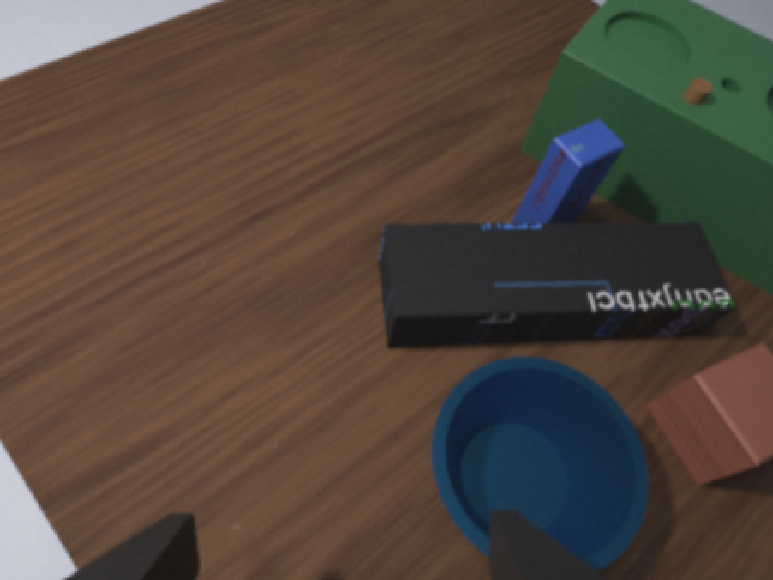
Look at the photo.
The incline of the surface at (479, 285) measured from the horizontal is 0 degrees.
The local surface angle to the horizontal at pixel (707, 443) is 90 degrees.
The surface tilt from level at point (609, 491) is 67 degrees.
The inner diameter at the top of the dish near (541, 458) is 2.5 in.
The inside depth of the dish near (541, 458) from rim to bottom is 1.0 in.
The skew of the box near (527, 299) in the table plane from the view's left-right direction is 5 degrees.
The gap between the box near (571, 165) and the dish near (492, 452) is 2.6 in.
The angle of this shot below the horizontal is 58 degrees.
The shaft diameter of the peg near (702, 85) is 0.3 in.
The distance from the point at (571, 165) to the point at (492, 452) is 4.3 in.
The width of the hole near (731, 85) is 0.3 in.
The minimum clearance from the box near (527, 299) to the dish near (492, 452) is 0.7 in.
